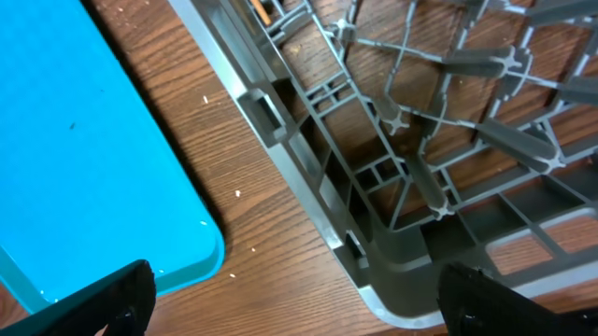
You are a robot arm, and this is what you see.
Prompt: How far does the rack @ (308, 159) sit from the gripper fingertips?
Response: approximately 91 millimeters

